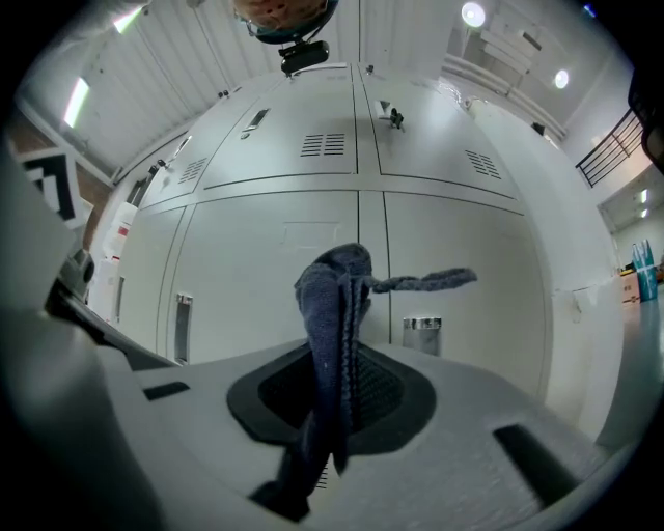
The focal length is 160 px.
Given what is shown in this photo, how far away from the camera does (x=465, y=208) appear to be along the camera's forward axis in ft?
0.553

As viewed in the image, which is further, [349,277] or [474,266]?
[474,266]

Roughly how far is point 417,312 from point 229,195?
29.2cm

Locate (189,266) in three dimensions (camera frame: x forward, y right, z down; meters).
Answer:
(0.176, -0.204, 0.006)

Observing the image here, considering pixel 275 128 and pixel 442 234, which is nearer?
pixel 442 234

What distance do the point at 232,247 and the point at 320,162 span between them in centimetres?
16.9

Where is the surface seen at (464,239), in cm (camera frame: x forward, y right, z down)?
(15.7, 15.9, -2.7)

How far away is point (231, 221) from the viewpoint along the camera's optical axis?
189 millimetres

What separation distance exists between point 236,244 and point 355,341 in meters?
0.177

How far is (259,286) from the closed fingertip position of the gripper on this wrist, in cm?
9.4

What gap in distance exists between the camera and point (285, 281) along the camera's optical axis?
0.524ft

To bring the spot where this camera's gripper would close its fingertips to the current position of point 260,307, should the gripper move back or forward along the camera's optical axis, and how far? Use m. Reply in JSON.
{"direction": "forward", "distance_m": 0.047}

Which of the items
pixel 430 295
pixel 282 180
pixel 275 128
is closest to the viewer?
pixel 430 295

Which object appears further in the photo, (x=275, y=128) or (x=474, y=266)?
(x=275, y=128)

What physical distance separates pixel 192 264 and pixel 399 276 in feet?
0.874

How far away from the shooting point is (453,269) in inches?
5.77

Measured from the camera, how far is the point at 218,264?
0.565ft

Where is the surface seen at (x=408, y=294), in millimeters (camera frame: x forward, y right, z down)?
(146, 75, 33)

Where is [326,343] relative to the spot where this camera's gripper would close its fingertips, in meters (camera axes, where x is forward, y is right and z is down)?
(-0.023, 0.003, -0.006)

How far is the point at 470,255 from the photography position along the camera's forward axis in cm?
15.1

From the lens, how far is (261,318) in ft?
0.493

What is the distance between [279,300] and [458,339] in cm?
19.1

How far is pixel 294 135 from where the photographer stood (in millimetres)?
236

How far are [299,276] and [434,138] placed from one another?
13.12 inches

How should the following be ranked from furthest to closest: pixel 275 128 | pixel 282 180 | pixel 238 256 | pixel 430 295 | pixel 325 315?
1. pixel 275 128
2. pixel 282 180
3. pixel 238 256
4. pixel 430 295
5. pixel 325 315

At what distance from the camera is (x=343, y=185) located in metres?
0.190

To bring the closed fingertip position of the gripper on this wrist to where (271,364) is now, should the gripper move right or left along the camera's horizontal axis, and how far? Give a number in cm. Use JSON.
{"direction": "left", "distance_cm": 2.4}
